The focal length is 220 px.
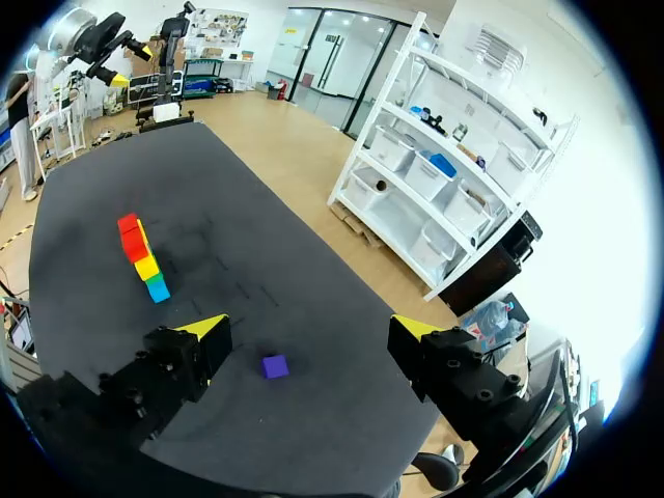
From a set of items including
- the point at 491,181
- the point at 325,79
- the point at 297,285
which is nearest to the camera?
the point at 297,285

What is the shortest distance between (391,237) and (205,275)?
4.602ft

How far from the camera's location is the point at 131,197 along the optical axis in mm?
373

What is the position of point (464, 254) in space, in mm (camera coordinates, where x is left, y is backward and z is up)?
(-1119, -1408, -99)

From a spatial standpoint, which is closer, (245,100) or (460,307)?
(460,307)

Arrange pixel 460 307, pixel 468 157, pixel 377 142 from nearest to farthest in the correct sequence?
1. pixel 468 157
2. pixel 377 142
3. pixel 460 307

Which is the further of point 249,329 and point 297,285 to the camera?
point 297,285

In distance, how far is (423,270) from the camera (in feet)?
4.71

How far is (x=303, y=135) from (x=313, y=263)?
99.92 inches

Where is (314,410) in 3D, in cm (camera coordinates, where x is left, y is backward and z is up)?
(0.4, -25.7, -25.2)

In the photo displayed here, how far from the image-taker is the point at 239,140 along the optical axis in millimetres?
1997

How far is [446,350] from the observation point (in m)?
0.06

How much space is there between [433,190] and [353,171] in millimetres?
619

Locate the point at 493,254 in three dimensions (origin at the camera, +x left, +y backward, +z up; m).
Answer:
(-1.151, -1.099, -0.085)

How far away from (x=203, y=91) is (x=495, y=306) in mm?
4209

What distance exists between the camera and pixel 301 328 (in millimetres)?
343

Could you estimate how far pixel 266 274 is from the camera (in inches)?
15.31

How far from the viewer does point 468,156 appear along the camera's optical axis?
100.0 centimetres

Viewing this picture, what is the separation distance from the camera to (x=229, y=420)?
0.21 metres

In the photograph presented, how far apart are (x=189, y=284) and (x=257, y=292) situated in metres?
0.12

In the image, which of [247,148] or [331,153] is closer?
[247,148]

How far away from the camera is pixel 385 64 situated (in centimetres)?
216.6

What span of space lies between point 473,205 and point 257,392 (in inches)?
52.76
